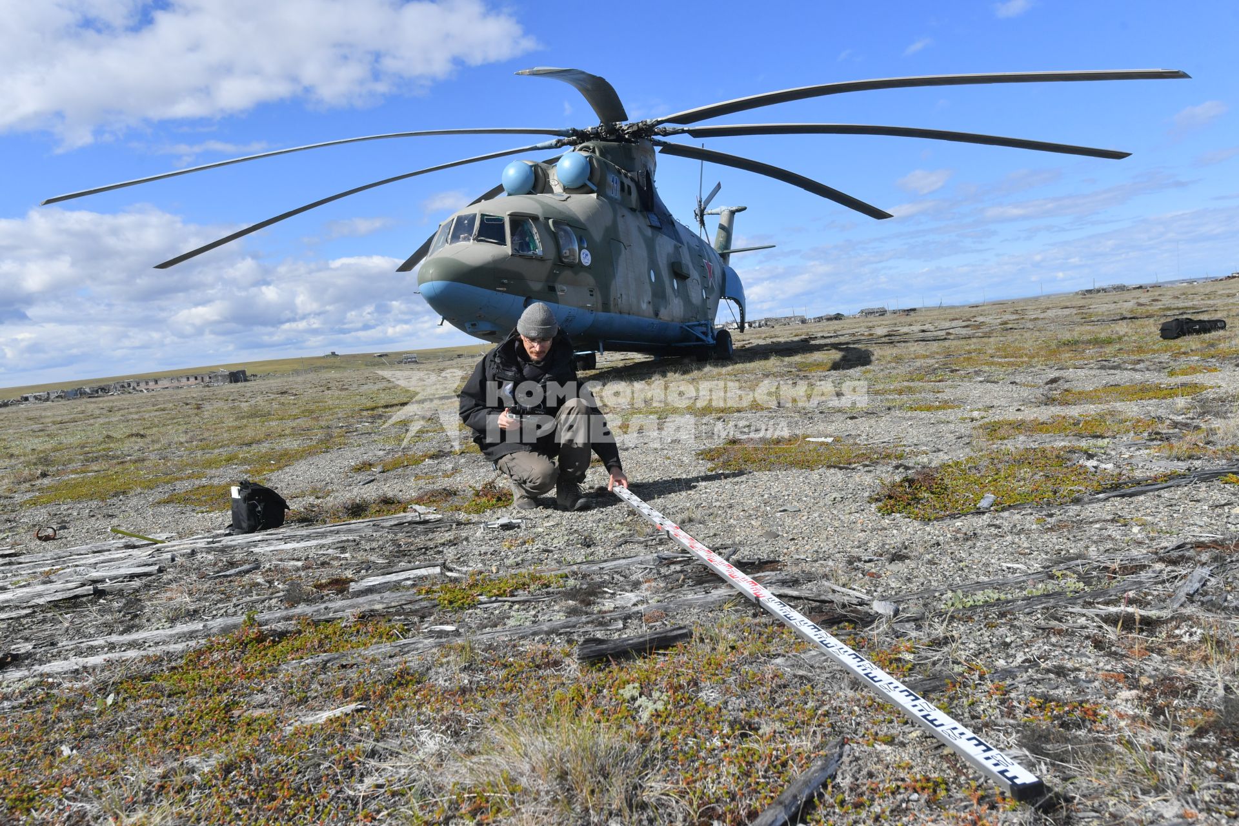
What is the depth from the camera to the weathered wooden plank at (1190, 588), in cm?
317.8
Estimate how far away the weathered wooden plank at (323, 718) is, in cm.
274.6
